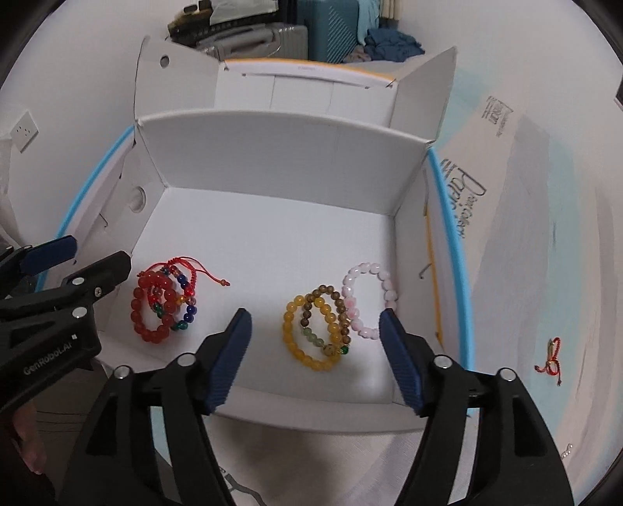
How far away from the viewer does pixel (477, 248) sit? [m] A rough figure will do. 0.29
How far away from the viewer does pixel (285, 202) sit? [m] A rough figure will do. 0.29
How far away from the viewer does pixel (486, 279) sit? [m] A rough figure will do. 0.27
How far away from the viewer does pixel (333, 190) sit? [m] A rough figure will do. 0.28
